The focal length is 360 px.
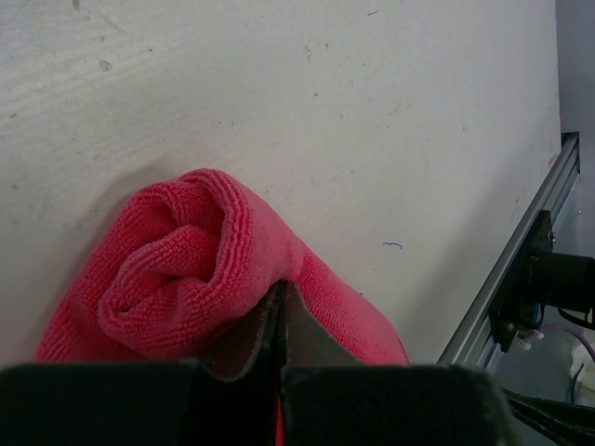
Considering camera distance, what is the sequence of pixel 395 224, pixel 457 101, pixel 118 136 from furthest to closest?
pixel 457 101 → pixel 395 224 → pixel 118 136

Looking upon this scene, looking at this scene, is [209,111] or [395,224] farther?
[395,224]

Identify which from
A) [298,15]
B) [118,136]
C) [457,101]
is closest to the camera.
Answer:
[118,136]

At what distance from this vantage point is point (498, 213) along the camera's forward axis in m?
0.389

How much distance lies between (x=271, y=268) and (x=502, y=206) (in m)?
0.356

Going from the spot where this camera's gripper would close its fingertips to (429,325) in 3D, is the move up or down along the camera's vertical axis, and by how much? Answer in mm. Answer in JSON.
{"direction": "down", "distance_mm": 58}

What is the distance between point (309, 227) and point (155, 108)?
0.095 metres

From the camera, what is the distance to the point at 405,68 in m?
0.243

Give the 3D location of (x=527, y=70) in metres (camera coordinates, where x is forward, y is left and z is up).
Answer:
(0.411, -0.257, 0.179)

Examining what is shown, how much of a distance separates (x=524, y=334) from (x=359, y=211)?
15.13 inches

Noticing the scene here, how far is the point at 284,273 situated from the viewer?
0.139m

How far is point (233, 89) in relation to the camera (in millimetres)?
156

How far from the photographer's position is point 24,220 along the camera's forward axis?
0.110m

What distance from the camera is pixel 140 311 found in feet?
0.341

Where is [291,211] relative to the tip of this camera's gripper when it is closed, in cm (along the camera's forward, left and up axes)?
(3.6, -0.2, 3.2)

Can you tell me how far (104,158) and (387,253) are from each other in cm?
18.1

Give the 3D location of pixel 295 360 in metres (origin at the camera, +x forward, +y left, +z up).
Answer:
(0.072, 0.002, -0.027)

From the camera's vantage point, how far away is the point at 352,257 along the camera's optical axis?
222 mm

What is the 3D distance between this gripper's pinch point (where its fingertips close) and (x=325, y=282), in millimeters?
21

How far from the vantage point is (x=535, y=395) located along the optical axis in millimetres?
548

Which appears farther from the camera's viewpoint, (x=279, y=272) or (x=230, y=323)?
(x=279, y=272)

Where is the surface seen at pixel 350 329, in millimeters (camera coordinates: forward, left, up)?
(158, -21, -45)

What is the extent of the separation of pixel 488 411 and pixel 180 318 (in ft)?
0.284

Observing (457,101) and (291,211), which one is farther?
(457,101)

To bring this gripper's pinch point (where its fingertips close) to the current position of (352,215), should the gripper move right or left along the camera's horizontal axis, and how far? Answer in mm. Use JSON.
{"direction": "right", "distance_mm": 38}

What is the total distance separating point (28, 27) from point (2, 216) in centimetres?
5.7

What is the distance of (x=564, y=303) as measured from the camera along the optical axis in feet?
1.317
